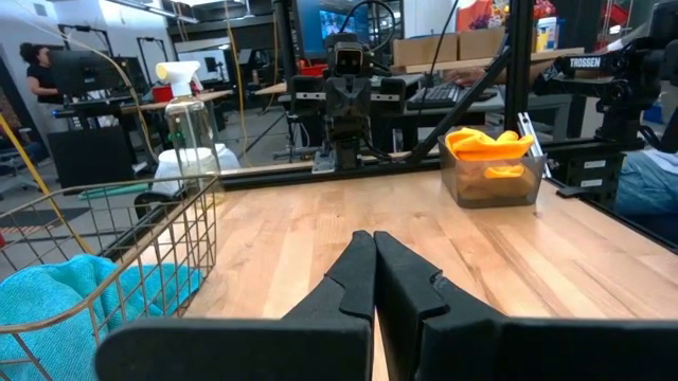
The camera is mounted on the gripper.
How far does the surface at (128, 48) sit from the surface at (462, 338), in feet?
19.1 ft
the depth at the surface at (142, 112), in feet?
12.3 ft
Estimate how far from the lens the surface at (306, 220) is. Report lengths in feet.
1.9 ft
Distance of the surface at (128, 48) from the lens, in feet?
15.3 ft
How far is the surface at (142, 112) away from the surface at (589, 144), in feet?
13.5 ft
